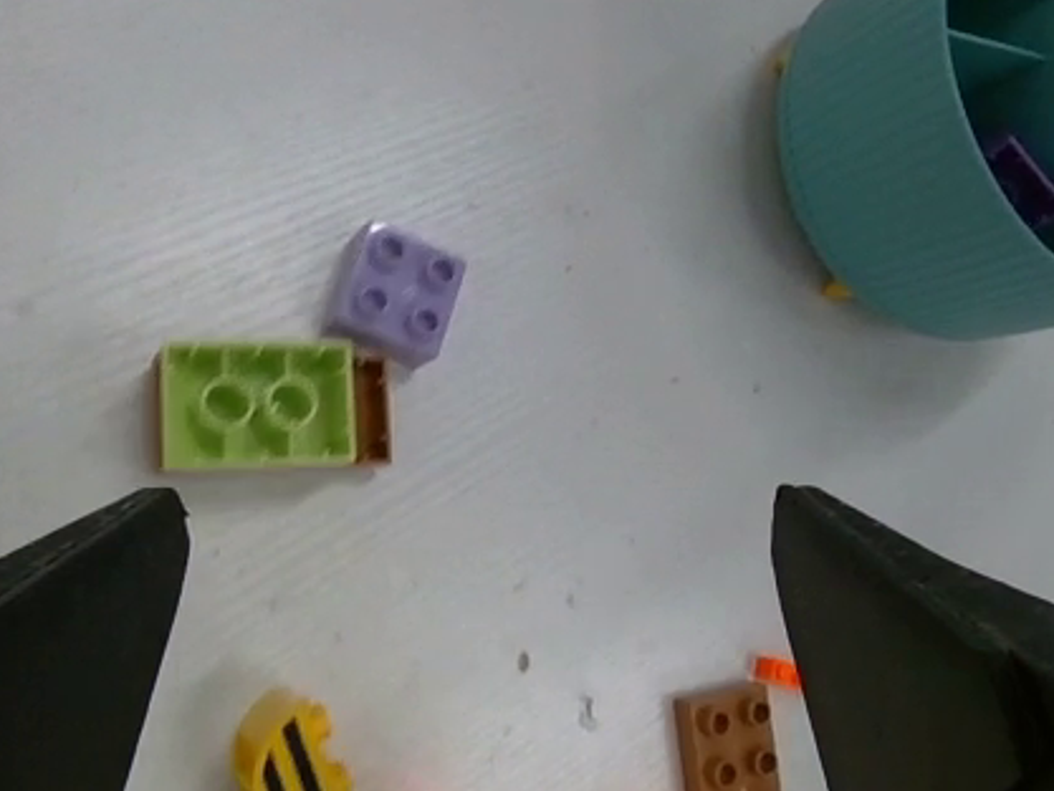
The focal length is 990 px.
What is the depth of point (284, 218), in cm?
29.0
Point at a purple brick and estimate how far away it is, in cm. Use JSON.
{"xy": [398, 284], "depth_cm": 28.0}
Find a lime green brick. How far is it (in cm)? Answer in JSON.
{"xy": [241, 405], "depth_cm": 25.1}
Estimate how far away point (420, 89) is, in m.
0.31
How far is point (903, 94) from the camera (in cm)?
29.3
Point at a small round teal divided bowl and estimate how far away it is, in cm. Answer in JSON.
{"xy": [1045, 18], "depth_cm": 30.2}
